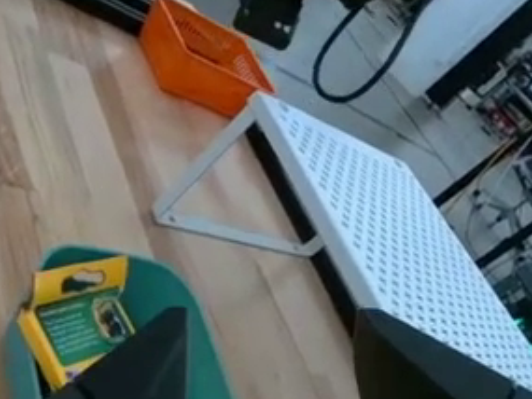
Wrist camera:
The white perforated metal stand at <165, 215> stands 4 inches high.
